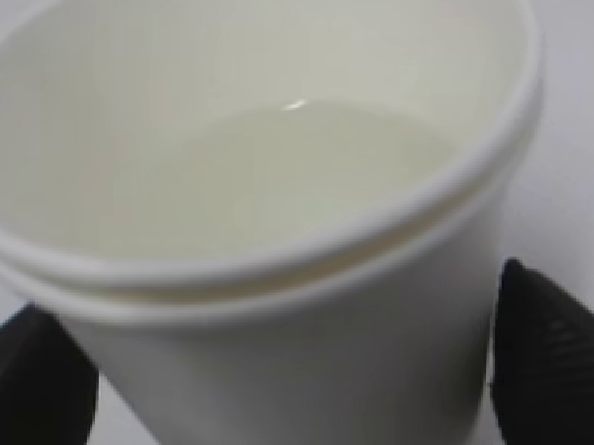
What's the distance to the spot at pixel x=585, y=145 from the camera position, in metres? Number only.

0.195

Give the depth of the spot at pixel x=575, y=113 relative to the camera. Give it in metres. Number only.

0.205

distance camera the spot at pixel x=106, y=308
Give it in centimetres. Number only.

7.5

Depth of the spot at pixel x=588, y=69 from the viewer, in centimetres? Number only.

21.8

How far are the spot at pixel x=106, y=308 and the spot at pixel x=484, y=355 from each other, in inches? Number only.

2.5

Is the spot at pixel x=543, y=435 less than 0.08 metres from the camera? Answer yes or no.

No.

